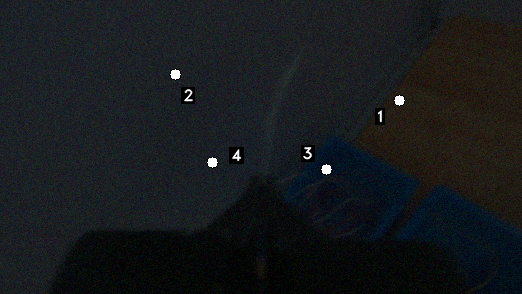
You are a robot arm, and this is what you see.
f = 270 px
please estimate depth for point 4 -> ~15.1 in.
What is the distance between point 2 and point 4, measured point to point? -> ~5.6 in.
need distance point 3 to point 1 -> ~9.3 in.
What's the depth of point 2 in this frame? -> ~11.1 in.
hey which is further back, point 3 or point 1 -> Point 1.
